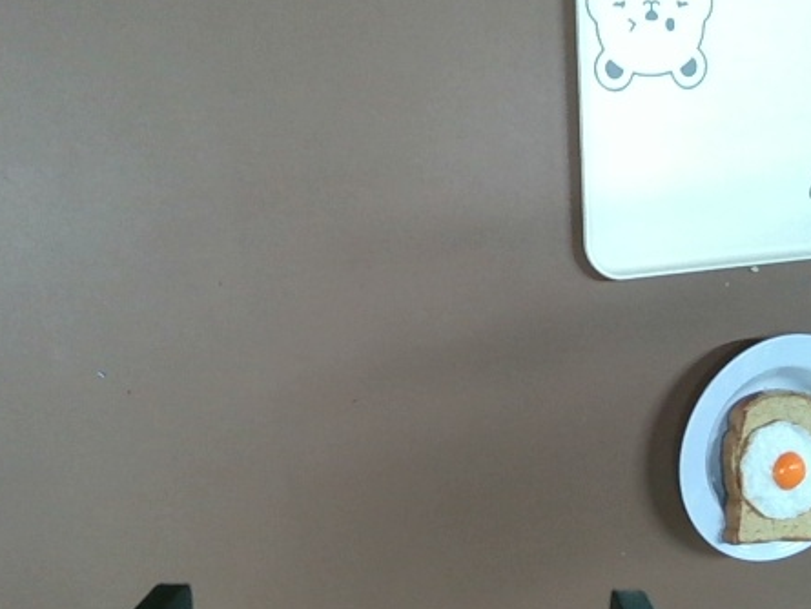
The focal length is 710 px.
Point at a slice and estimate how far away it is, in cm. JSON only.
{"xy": [775, 407], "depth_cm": 63.1}
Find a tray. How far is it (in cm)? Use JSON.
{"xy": [766, 81], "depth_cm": 61.5}
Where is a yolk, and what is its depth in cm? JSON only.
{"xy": [788, 467], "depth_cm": 64.1}
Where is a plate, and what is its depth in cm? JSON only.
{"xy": [808, 363], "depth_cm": 64.4}
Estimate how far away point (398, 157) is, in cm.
54.8
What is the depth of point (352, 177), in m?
0.542
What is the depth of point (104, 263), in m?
0.508
